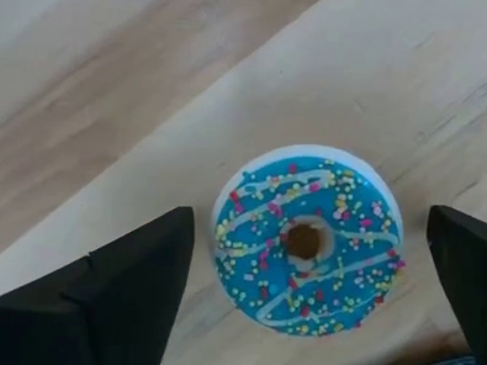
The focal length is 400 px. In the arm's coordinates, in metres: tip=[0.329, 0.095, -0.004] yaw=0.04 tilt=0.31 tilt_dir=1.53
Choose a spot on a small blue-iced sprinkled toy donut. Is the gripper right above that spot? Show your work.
Small blue-iced sprinkled toy donut: at (307, 238)
Going straight down, the gripper lands at: (314, 226)
Error right in the image ≈ -0.003 m
Error up in the image ≈ -0.001 m
Image right, in the arm's axes = (cos(yaw), sin(yaw)) = (cos(0.04), sin(0.04)) = (0.999, 0.040)
Image up, in the arm's axes = (-sin(yaw), cos(yaw)) = (-0.040, 0.999)
Move = error right · image right + error up · image up = -0.003 · (0.999, 0.040) + (-0.001) · (-0.040, 0.999) = (-0.003, -0.001) m
New position = tip + move = (0.329, 0.095) + (-0.003, -0.001) = (0.326, 0.094) m
Length of the move = √((-0.003)² + (-0.001)²) = 0.003 m
Lined up (within 0.02 m)? 0.003 < 0.02, so yes
